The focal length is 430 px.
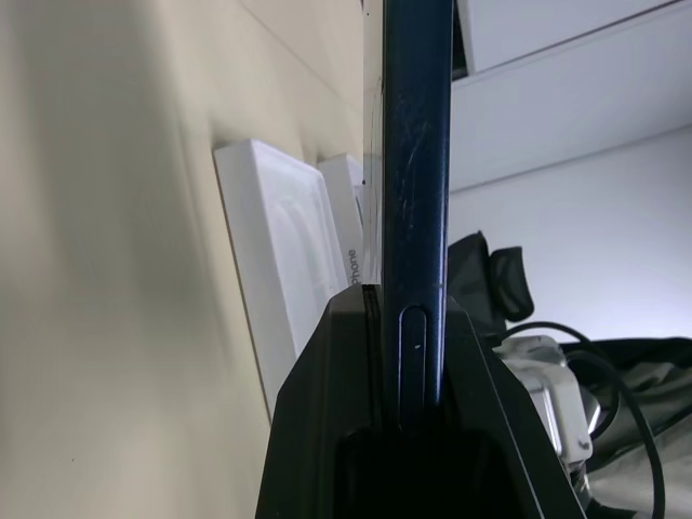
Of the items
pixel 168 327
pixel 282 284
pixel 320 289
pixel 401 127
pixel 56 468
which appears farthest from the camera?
pixel 320 289

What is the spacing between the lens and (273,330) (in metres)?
0.212

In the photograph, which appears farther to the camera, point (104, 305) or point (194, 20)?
point (194, 20)

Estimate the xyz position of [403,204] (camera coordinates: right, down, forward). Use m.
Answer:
(0.008, -0.008, 0.061)

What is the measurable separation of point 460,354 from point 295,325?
172 mm

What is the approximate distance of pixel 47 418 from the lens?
11.1 cm

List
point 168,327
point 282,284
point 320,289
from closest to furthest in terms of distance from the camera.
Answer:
point 168,327
point 282,284
point 320,289

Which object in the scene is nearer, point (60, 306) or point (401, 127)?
point (401, 127)

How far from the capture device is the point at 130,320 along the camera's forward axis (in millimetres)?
141

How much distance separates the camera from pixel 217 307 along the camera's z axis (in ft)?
0.614

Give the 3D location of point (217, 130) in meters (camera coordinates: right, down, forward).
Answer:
(-0.066, -0.068, 0.219)

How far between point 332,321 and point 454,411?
25 mm

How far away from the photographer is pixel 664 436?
670 millimetres

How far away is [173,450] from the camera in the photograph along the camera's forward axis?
0.147 m

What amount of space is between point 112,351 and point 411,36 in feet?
0.413

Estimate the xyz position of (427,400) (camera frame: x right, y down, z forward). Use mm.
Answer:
(12, 20, 62)

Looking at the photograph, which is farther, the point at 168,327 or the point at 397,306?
the point at 168,327

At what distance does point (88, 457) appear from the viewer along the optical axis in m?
0.119

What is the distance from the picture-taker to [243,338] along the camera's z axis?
20.0 centimetres

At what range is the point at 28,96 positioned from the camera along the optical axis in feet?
0.414

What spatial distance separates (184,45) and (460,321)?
202 millimetres

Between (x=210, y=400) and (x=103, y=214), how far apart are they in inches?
3.20
